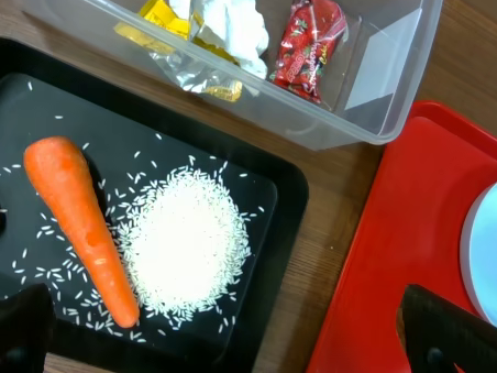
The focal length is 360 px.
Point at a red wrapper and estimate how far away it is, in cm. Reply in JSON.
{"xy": [315, 30], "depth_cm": 32.2}
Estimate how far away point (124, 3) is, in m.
0.306
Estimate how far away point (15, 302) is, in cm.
8.0
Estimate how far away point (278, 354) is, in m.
0.312
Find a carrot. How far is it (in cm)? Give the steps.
Position in the image: (54, 158)
Endpoints: (42, 140), (134, 324)
Apparent size = sqrt((134 - 42)^2 + (324 - 140)^2) = 206 px
Real size: about 14.7 cm
Distance = focal length * real size / apparent size = 360 * 14.7 / 206 = 25.7 cm
